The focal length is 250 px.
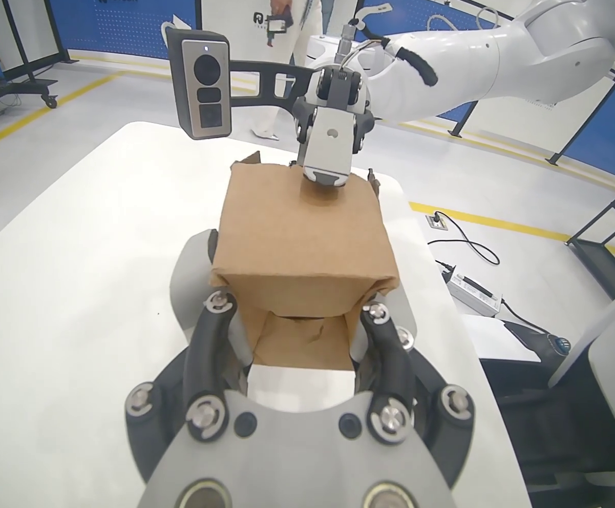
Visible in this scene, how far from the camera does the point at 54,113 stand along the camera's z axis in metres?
1.558

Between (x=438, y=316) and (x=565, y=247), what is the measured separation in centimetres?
223.0

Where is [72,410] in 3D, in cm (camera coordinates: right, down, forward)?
(-18.6, 12.4, 17.3)

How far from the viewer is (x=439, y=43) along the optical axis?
23.1cm

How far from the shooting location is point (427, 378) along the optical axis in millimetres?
75

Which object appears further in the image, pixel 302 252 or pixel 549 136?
pixel 549 136

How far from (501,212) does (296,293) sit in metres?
2.352

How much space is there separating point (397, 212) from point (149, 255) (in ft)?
1.384

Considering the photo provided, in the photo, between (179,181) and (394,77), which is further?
(179,181)

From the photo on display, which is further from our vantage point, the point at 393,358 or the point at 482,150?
the point at 482,150

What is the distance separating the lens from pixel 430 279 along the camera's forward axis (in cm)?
37.8

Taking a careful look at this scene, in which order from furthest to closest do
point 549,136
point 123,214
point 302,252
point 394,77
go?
point 549,136
point 123,214
point 394,77
point 302,252

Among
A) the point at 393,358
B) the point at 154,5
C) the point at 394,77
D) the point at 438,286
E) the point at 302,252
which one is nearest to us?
the point at 393,358

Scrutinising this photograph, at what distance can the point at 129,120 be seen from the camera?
1670mm

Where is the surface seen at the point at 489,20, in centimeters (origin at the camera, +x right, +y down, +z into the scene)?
(169.0, -216.0, 207.4)

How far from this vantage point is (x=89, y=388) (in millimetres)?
186

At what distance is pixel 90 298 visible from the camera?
9.24 inches

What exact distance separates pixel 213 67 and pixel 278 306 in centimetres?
16.3

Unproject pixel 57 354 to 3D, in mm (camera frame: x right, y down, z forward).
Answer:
(-221, 89, 195)

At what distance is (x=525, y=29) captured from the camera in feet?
0.803

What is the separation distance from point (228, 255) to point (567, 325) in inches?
72.23

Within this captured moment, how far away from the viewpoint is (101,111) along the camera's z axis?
168.7 centimetres

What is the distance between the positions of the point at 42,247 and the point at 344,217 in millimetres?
354
